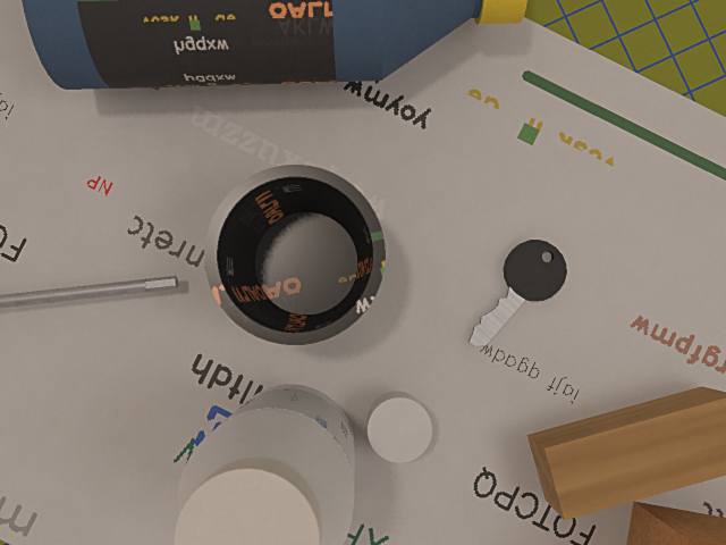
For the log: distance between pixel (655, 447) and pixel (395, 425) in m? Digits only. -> 0.080
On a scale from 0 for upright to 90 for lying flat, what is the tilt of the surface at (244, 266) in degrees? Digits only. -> 8
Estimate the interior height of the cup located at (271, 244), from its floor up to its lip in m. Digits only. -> 0.051
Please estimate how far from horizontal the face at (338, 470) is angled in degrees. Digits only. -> 69
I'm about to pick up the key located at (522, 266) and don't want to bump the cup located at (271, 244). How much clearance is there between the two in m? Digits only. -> 0.039
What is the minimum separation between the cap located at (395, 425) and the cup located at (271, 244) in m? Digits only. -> 0.028
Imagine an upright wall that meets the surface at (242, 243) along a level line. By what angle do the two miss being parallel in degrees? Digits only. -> 7
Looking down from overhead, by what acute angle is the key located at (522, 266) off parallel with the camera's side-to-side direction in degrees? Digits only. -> 40
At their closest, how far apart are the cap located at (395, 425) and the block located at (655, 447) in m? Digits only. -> 0.034
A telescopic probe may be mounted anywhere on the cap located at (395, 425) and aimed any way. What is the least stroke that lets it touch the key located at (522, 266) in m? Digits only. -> 0.026
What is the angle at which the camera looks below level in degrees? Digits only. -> 88
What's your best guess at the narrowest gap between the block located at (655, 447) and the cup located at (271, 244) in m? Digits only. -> 0.070
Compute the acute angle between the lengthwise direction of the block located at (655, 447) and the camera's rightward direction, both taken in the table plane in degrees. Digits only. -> 15
